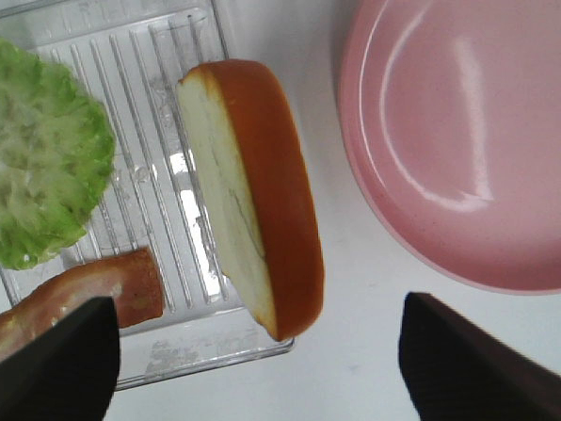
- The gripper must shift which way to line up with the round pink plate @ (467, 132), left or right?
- Right
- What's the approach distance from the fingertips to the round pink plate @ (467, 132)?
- Approximately 6.0 in
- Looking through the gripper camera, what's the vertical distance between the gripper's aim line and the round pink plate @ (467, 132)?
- Up: 0.7 in
